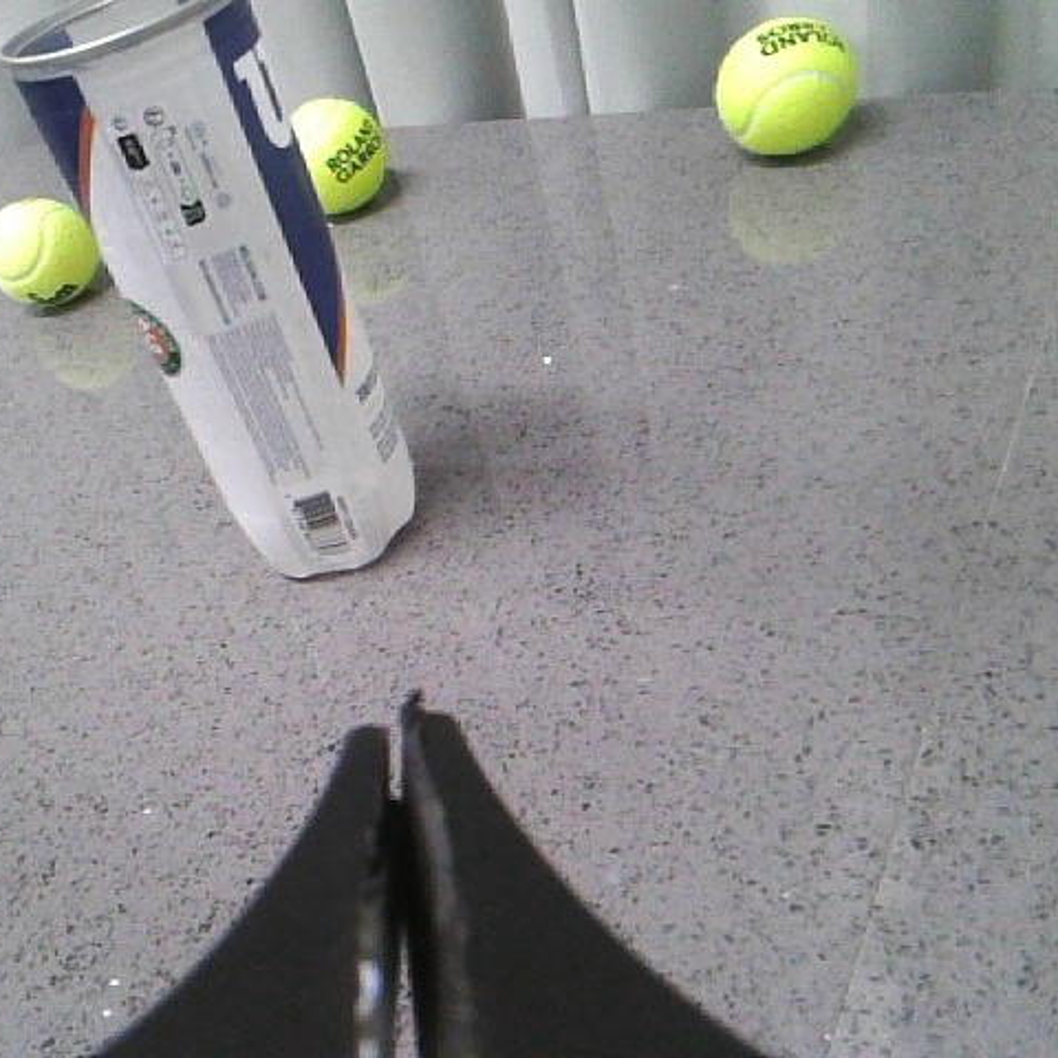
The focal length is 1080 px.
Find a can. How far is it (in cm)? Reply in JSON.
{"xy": [162, 120], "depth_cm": 29.1}
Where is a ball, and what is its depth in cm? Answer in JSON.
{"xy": [790, 78], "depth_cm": 53.1}
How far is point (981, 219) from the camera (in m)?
0.484
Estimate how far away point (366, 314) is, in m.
0.577
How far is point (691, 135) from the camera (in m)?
0.631
